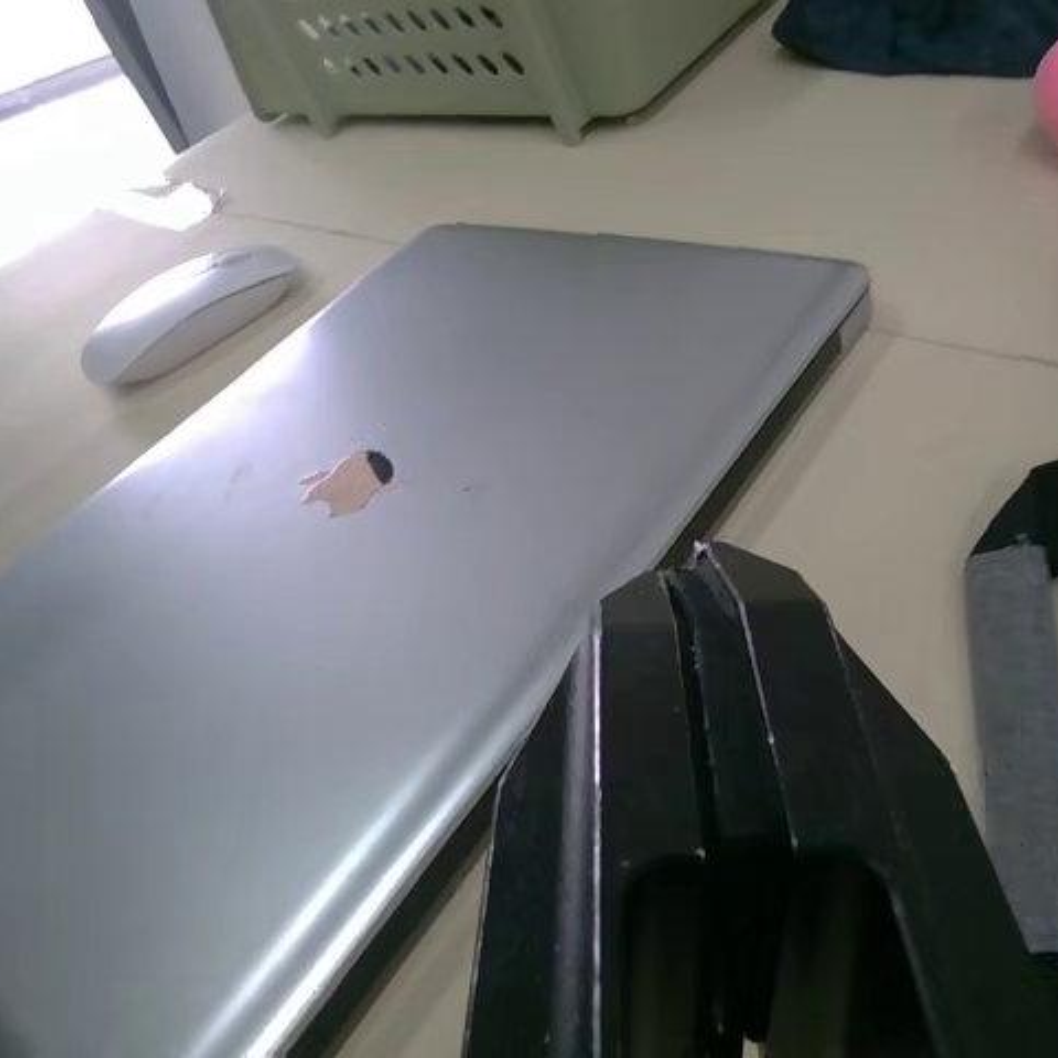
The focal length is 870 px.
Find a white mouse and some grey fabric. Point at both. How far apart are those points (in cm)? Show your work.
White mouse: pixel (197, 303), depth ≈ 40.1 cm
Grey fabric: pixel (1034, 821), depth ≈ 16.5 cm
Gap in the image plane ≈ 31.3 cm
Depth gap = 40.1 − 16.5 = 23.6 cm
Total distance = √(gap in the image plane² + depth gap²) = √(31.3² + 23.6²) = 39.2 cm
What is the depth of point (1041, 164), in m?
0.343
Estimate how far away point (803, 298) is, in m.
0.278
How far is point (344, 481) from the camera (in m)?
0.274
